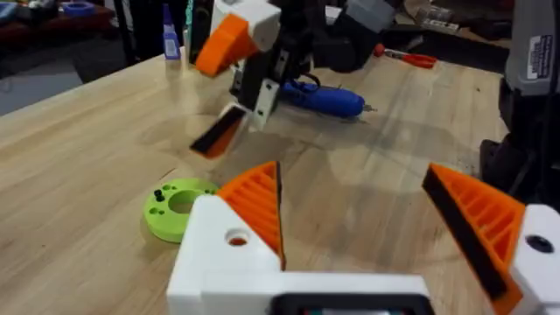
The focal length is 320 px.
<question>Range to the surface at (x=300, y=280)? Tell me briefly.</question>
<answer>About 9.0cm from the camera.</answer>
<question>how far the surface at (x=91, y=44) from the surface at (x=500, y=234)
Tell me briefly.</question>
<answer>~353.4cm</answer>
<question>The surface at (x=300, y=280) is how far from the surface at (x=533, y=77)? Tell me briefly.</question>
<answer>Roughly 38.7cm in a straight line.</answer>
